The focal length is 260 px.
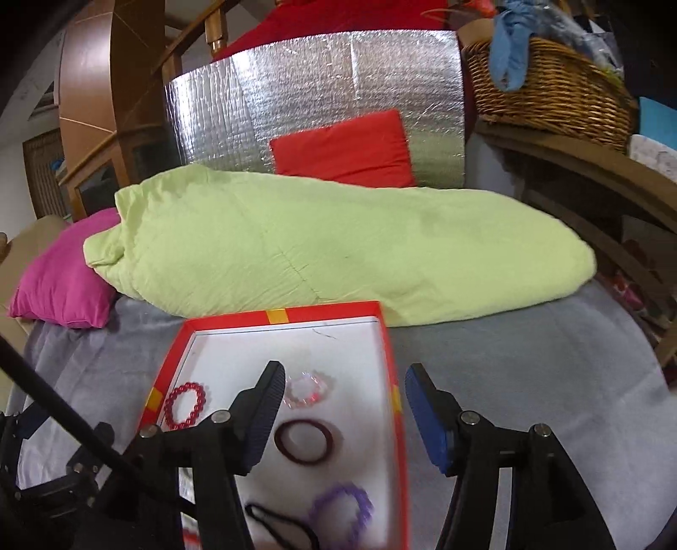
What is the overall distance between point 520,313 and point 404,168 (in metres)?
0.55

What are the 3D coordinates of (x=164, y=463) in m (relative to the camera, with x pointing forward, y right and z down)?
(0.052, -0.053, 0.049)

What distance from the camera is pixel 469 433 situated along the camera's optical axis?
0.214 feet

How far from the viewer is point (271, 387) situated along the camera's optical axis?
3.71 inches

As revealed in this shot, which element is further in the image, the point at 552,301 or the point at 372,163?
the point at 372,163

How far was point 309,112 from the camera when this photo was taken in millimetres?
662

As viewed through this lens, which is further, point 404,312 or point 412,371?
point 404,312

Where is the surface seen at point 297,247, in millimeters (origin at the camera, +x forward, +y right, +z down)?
(286, -51, -56)

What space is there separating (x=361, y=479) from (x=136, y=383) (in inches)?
13.13

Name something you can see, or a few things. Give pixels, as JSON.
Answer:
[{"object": "clear pink bracelet", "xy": [308, 389]}, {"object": "purple bracelet", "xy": [342, 509]}, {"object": "black hair tie", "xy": [279, 524]}, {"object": "red bead bracelet", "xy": [185, 405]}, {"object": "dark maroon ring", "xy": [303, 441]}]

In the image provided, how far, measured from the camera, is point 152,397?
22.5 centimetres

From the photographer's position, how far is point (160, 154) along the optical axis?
678mm

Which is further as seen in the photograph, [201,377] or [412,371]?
[201,377]

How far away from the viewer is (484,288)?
270 millimetres

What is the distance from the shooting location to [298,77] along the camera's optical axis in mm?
581

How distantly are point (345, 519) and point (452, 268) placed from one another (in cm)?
26.7

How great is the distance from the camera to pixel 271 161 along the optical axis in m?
0.76

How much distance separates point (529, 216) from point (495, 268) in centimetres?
11.7
